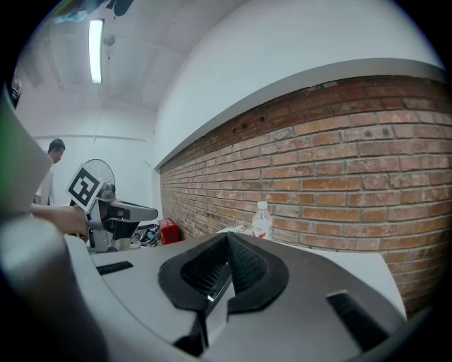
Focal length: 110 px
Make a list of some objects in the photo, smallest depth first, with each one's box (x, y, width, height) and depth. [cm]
1. clear plastic bottle: [252, 202, 21, 38], 32.2 cm
2. red box: [158, 218, 21, 27], 116.6 cm

